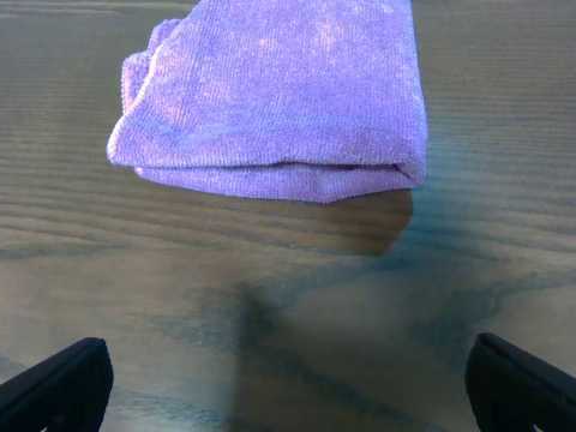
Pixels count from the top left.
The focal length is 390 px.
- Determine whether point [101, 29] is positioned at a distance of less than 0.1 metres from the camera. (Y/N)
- N
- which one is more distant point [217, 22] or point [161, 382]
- point [217, 22]
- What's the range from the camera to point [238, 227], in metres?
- 0.199 metres
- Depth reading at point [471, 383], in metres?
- 0.091 metres
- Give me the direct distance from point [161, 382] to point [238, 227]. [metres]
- 0.079 metres
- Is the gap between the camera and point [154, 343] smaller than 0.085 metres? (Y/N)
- N
